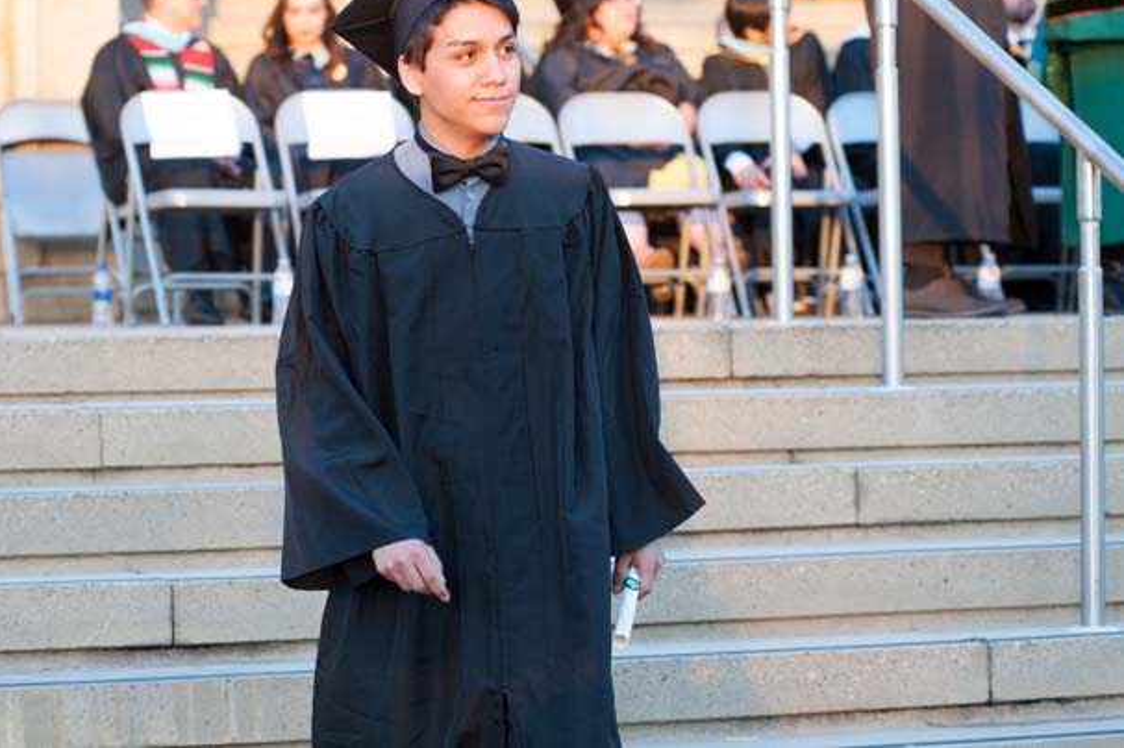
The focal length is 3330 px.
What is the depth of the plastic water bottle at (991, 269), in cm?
1128.9
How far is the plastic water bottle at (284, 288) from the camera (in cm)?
1094.3
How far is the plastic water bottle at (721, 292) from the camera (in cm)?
1152.1
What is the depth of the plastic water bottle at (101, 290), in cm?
1228.2
